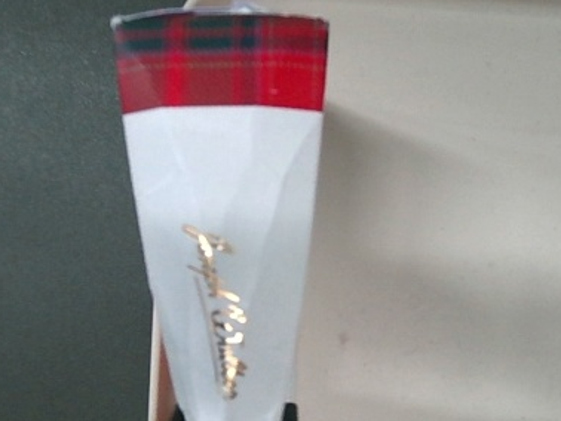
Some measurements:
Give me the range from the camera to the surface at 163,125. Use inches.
4.1 in
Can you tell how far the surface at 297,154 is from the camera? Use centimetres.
10.5 cm
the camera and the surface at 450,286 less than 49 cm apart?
yep
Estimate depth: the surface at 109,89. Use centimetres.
21.2 cm
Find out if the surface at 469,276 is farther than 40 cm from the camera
nope
